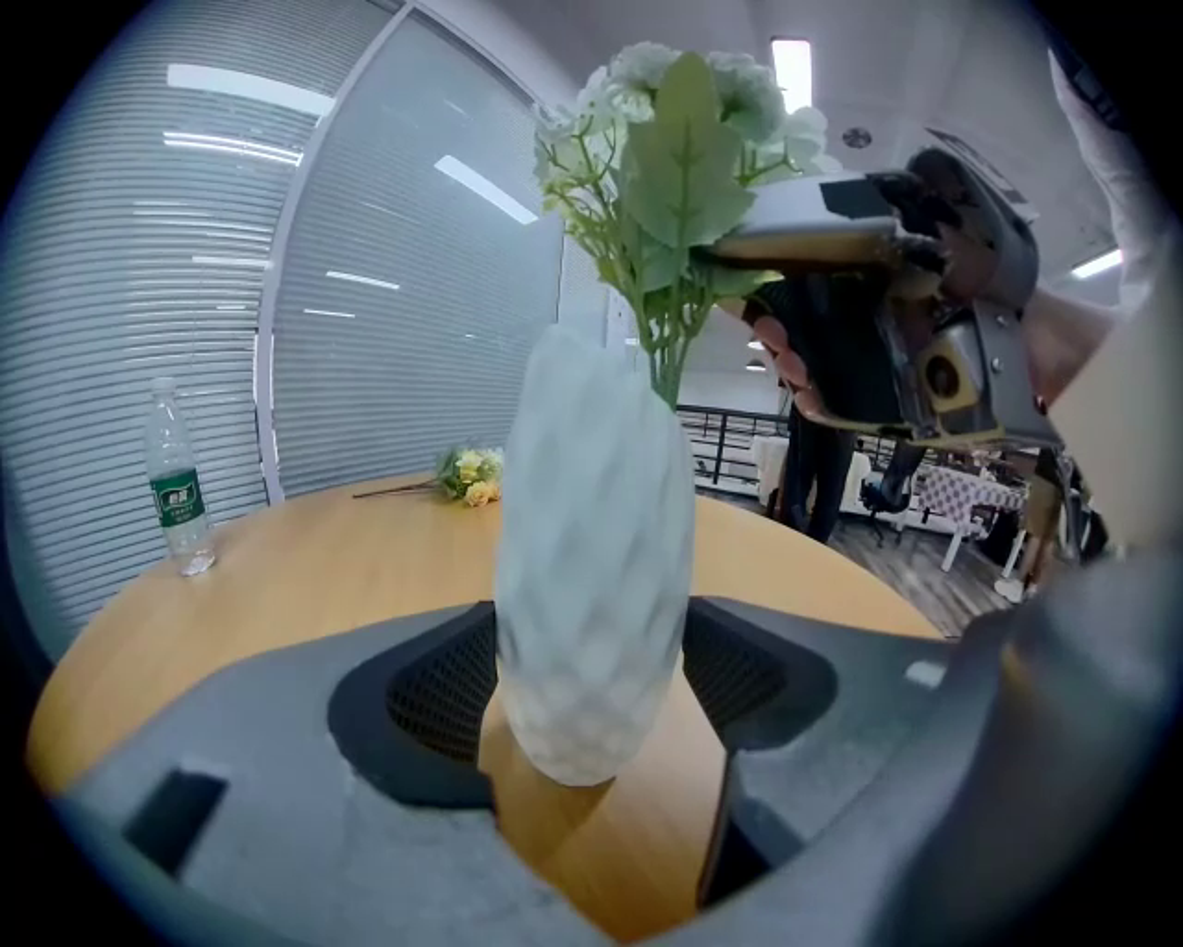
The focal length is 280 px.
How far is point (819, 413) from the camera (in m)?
0.111
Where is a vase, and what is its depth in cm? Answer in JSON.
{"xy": [597, 489], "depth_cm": 6.8}
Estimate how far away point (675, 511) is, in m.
0.077
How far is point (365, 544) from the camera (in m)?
0.311
